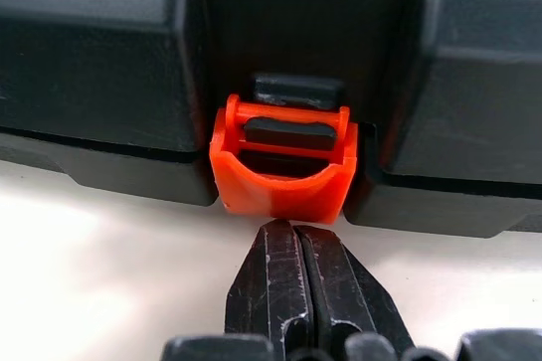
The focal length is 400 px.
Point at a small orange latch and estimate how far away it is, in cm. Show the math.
Pixel: (297, 180)
Edge pixels: (209, 151), (355, 167)
Size in pixels = √((355 − 209)² + (167 − 151)²) = 147 px
Physical size ≈ 2.6 cm
Distance = focal length × physical size / size in pixels = 400 × 2.6 / 147 = 7.1 cm
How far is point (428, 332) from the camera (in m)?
0.10
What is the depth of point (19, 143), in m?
0.08
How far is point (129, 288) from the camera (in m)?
0.10
